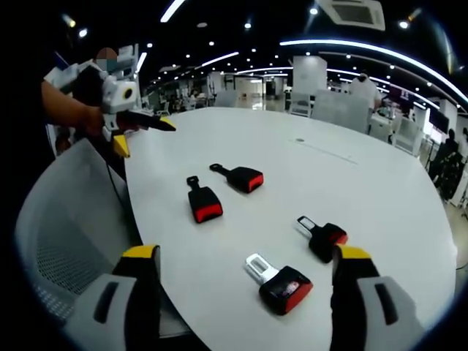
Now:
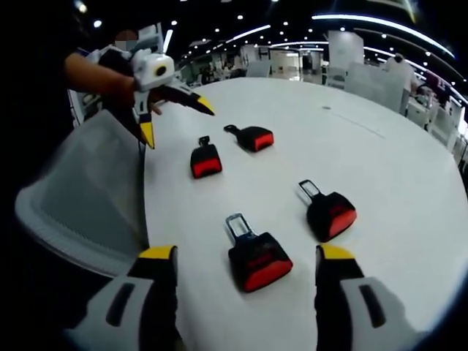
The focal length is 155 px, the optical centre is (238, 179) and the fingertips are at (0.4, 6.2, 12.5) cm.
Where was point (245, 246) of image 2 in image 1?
[272, 281]
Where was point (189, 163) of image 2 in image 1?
[187, 207]
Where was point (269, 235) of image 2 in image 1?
[289, 267]
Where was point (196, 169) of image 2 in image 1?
[198, 214]
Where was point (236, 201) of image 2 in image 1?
[245, 241]
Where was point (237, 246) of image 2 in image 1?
[265, 282]
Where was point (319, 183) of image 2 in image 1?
[311, 217]
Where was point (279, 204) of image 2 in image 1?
[284, 240]
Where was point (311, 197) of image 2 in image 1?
[309, 230]
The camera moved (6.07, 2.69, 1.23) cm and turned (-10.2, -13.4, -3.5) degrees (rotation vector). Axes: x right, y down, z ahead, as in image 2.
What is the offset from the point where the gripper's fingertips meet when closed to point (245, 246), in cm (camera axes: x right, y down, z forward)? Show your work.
In image 1: (272, 281)
Lens distortion: too large to triangulate
Depth ≈ 13.2 cm
Right of the camera ≈ 0.6 cm
Down from the camera ≈ 6.1 cm
Offset = (right, down, depth) - fingertips = (0.6, 6.1, 13.2) - (0.4, 6.2, 12.5) = (0.2, -0.1, 0.7) cm
Between the fingers? maybe
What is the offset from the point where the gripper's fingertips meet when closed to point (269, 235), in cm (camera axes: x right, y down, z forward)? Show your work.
In image 1: (289, 267)
Lens distortion: too large to triangulate
Depth ≈ 13.8 cm
Right of the camera ≈ 2.9 cm
Down from the camera ≈ 5.3 cm
Offset = (right, down, depth) - fingertips = (2.9, 5.3, 13.8) - (0.4, 6.2, 12.5) = (2.5, -0.9, 1.3) cm
Between the fingers? maybe
